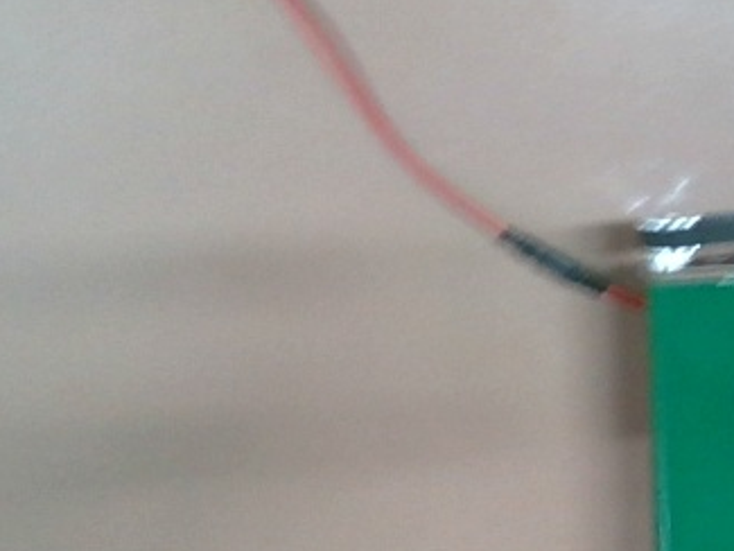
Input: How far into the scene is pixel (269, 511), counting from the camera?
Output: about 49.2 centimetres
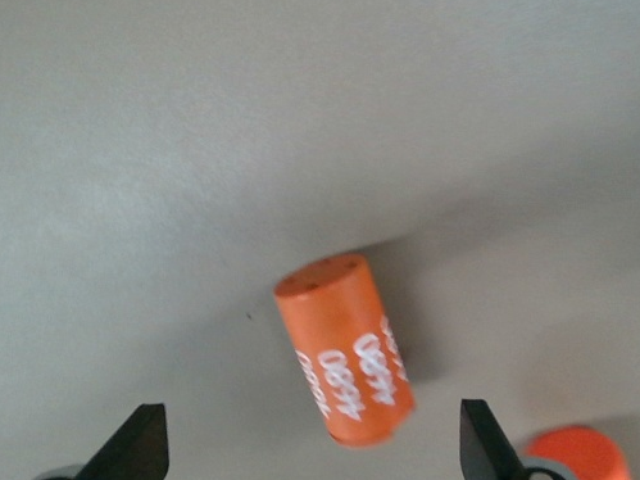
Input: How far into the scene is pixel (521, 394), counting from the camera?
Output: about 25.2 centimetres
